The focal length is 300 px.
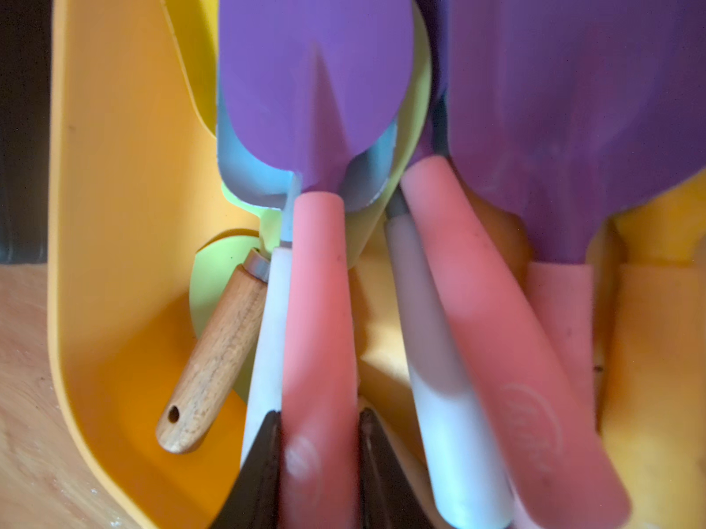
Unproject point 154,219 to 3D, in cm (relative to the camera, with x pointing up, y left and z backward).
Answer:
(2.3, 10.6, -14.6)

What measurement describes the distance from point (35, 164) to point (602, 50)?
0.912ft

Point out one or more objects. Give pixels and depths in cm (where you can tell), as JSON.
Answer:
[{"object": "white handle", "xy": [268, 343]}, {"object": "wooden handle", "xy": [214, 348], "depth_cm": 13.2}]

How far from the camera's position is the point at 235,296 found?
135 millimetres

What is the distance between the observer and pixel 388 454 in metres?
0.076

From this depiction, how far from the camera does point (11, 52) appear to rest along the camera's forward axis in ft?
0.479

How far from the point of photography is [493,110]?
0.361 ft

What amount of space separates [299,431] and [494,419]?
0.055 m

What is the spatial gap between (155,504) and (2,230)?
0.547 feet

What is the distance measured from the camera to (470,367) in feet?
0.310

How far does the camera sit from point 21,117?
152mm

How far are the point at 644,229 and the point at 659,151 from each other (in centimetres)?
2.3

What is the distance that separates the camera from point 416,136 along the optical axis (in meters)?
0.106

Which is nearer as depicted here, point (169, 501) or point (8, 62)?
point (169, 501)

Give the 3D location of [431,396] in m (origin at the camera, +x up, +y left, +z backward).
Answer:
(-0.041, -0.025, -0.103)

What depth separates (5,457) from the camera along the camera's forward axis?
31.9cm

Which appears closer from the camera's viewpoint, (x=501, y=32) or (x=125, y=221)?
(x=501, y=32)
